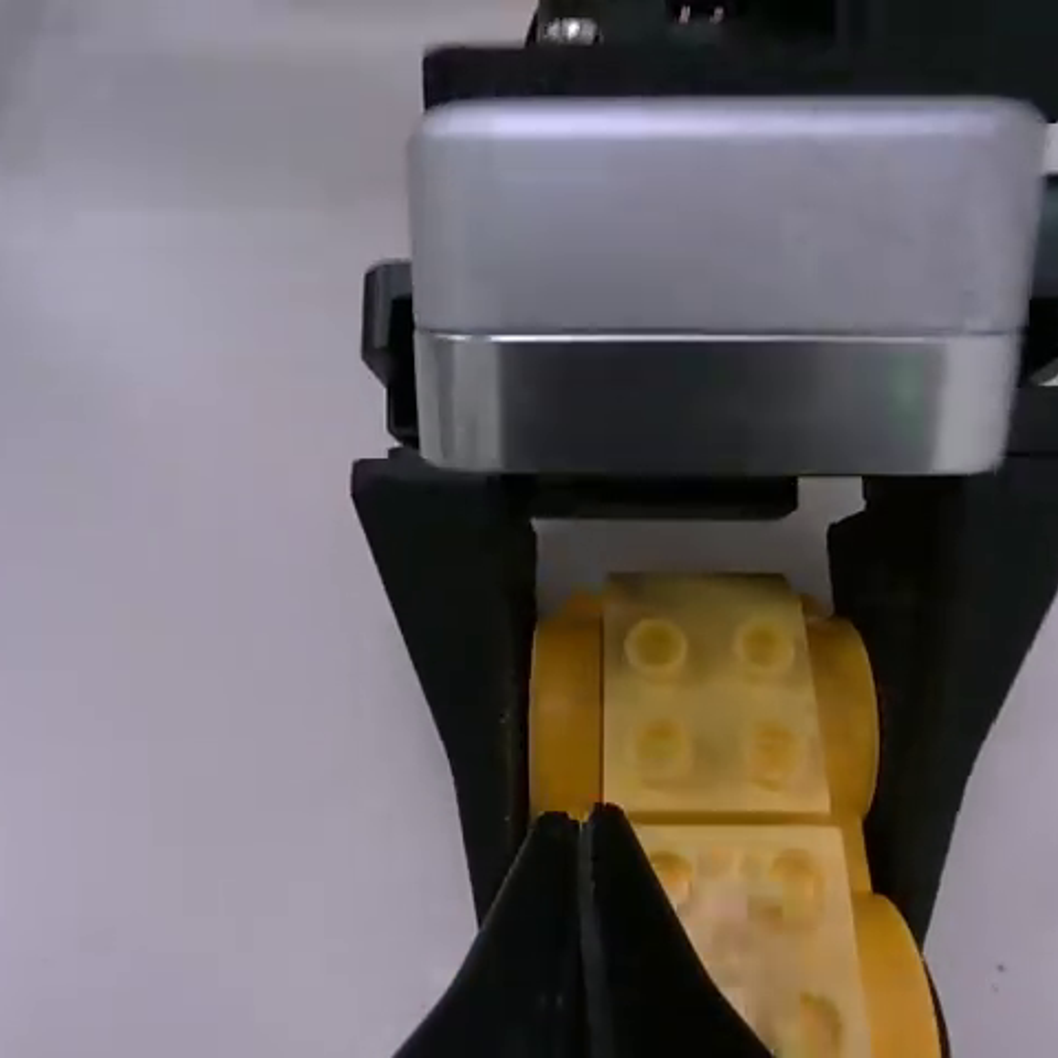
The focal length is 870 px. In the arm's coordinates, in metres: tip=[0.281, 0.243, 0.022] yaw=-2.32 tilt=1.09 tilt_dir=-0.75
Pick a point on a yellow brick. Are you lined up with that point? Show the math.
Yellow brick: pixel (710, 695)
Spot straight below the gripper: (579, 967)
Offset right in the picture: about 0.019 m
Offset up in the picture: about 0.028 m
Picture right, in the arm's axes = (cos(yaw), sin(yaw)) = (cos(-2.32), sin(-2.32)) = (-0.681, -0.732)
Picture up, in the arm's axes = (-sin(yaw), cos(yaw)) = (0.732, -0.681)
Move = offset right * picture right + offset up * picture up = 0.019 * (-0.681, -0.732) + 0.028 * (0.732, -0.681) = (0.008, -0.033) m
Target = tip + move = (0.281, 0.243) + (0.008, -0.033) = (0.289, 0.210) m
Length of the move = sqrt(0.008^2 + (-0.033)^2) = 0.034 m
Lined up (within 0.02 m)? 0.034 >= 0.02, so no
